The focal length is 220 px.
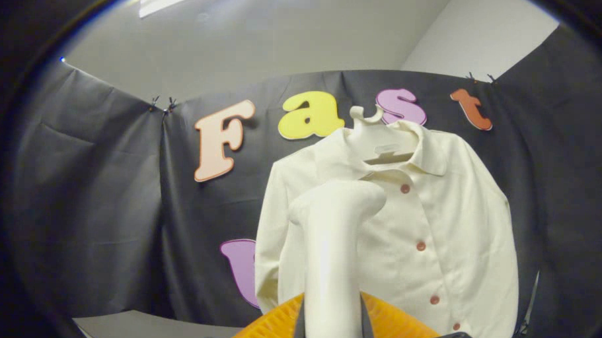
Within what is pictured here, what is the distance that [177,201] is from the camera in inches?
26.94

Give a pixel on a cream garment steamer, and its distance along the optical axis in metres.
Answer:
(332, 286), 0.100 metres

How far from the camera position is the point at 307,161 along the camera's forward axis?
0.35 meters

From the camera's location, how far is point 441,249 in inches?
9.51

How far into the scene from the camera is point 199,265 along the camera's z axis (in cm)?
59.2

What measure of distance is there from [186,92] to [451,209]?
2.53 meters

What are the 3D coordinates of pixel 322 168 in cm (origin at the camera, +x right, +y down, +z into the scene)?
(3.3, -0.2, 32.9)

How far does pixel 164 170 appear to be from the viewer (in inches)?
28.47

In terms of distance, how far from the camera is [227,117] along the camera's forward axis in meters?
0.79

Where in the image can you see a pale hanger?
[378, 134]

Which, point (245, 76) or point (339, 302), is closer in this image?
point (339, 302)

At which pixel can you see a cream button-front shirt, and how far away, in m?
(437,233), 0.255 m

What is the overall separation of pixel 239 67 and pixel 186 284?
2.14m

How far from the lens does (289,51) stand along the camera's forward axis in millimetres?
1864

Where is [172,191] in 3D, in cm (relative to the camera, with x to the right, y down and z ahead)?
(-47.9, 7.2, 69.5)

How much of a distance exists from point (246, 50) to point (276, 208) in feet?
6.83

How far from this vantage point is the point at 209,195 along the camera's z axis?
0.68 meters

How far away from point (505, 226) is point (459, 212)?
104mm

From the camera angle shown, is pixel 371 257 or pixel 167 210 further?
pixel 167 210
